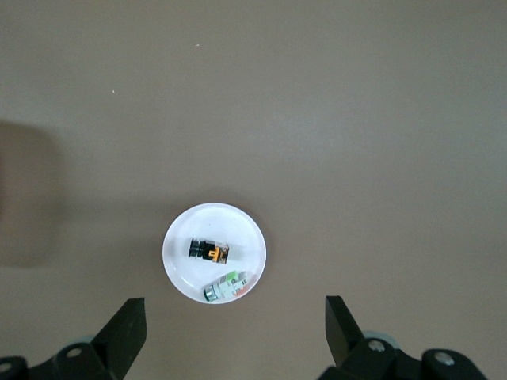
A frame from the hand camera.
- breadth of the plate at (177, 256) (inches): 7.3
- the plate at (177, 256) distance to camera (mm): 556
